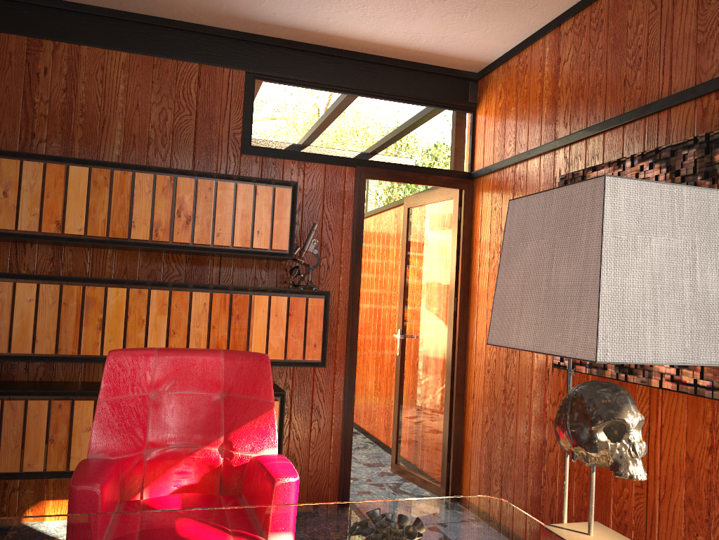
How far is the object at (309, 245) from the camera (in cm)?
324.7
